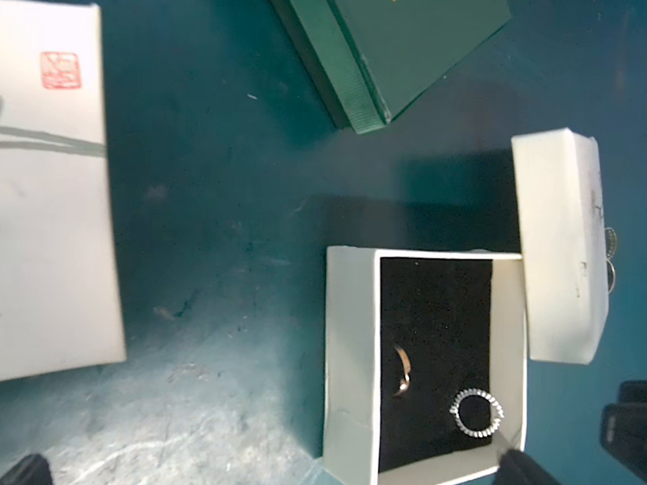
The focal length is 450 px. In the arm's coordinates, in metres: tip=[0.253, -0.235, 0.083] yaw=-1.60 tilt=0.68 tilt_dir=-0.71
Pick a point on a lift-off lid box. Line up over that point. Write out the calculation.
Lift-off lid box: at (349, 368)
Where the gripper would land: (181, 357)
Gap right in the picture ≈ 0.059 m
Gap up in the picture ≈ -0.007 m
Picture right, in the arm's axes = (cos(yaw), sin(yaw)) = (cos(-1.60), sin(-1.60)) = (-0.029, -1.000)
Picture up, in the arm's axes = (-sin(yaw), cos(yaw)) = (1.000, -0.029)
Move = gap right · picture right + gap up · picture up = 0.059 · (-0.029, -1.000) + (-0.007) · (1.000, -0.029) = (-0.009, -0.059) m
New position = tip + move = (0.253, -0.235) + (-0.009, -0.059) = (0.244, -0.294) m
Distance to move = √((-0.009)² + (-0.059)²) = 0.060 m
Already lined up (within 0.02 m)? 0.060 ≥ 0.02, so no
